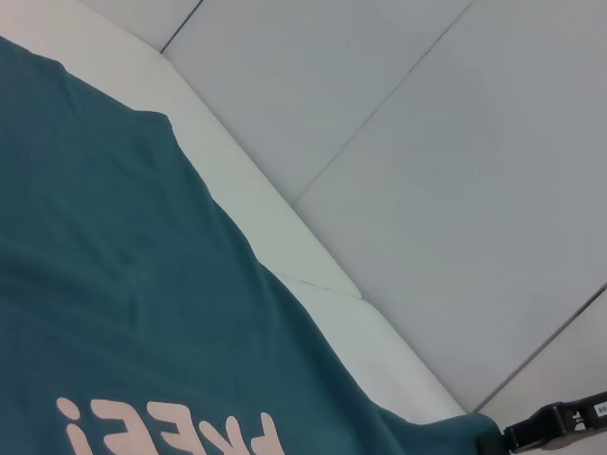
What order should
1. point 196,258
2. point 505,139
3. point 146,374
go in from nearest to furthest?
point 146,374 < point 196,258 < point 505,139

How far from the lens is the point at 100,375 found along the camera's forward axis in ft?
1.24

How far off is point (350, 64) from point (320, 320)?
1.454ft

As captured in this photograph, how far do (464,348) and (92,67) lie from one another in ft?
1.80

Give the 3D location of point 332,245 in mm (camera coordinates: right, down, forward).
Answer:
(40, 25, 982)

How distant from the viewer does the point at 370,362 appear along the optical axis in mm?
732

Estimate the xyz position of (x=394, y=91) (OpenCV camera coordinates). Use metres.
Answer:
(0.124, -0.186, 0.977)

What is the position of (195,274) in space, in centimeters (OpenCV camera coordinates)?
(-8.6, 3.7, 56.8)

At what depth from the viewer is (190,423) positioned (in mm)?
404

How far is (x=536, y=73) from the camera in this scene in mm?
877

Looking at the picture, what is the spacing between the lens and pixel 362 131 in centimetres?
99.2

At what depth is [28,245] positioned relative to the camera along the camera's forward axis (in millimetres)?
407

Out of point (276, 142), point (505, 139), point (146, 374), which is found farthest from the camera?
point (276, 142)

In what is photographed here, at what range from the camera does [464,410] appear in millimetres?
846

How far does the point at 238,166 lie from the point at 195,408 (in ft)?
1.92

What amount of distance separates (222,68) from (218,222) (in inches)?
19.51

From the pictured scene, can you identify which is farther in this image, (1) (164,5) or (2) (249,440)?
(1) (164,5)

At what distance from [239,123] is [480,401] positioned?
1.769 feet

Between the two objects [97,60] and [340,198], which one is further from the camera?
[340,198]

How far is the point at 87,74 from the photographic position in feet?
2.59

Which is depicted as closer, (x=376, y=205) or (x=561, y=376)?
(x=561, y=376)

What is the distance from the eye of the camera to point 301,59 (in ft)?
3.48

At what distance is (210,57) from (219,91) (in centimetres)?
6.2
